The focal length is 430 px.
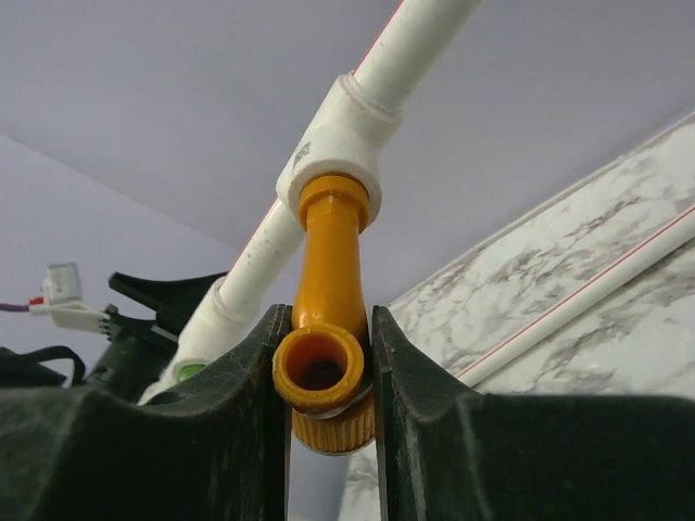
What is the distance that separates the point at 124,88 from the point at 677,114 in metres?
0.759

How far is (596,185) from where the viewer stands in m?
0.579

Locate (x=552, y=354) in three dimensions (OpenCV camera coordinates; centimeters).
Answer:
(24.2, 10.9, 50.9)

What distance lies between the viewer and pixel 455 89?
1.796 ft

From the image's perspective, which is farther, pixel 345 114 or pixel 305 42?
pixel 305 42

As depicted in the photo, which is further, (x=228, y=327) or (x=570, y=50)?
(x=570, y=50)

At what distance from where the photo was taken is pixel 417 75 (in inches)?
6.39

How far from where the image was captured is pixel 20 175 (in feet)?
2.491

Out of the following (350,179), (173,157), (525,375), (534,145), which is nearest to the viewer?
(350,179)

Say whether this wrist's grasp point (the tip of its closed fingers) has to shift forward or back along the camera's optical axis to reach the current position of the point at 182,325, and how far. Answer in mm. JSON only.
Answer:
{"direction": "forward", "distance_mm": 239}

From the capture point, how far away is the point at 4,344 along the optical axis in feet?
2.064

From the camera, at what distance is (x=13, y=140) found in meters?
0.783

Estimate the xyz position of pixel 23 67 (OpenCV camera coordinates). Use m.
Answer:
(-0.504, -0.301, 0.647)

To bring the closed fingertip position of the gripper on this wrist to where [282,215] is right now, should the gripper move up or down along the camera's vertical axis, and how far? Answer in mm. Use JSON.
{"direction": "up", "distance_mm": 43}

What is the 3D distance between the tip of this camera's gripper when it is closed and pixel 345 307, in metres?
0.031

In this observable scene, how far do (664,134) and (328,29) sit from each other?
0.435 meters

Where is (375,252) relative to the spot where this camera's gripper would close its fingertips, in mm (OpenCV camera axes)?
(54, -42, 702)

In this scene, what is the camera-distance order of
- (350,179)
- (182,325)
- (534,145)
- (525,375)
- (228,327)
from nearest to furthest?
(350,179) < (228,327) < (182,325) < (525,375) < (534,145)

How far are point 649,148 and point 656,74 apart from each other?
9.0 centimetres

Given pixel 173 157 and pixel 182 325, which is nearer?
pixel 182 325

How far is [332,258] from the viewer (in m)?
0.130

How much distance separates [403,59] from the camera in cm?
15.8

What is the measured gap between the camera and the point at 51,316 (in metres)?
0.388

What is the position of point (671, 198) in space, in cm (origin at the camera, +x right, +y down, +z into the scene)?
(35.8, -7.3, 47.0)

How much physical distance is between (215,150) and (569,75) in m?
0.530

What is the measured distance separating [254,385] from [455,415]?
2.29 inches

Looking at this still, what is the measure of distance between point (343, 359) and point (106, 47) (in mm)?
680
